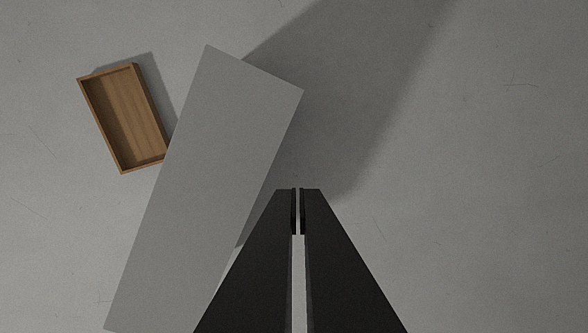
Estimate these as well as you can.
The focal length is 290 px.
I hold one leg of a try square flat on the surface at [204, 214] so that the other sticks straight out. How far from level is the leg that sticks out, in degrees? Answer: 90
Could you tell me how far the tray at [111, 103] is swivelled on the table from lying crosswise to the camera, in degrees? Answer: 74
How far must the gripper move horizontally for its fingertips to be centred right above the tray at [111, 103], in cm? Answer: 10.3
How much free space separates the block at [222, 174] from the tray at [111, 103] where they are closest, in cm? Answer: 1.4
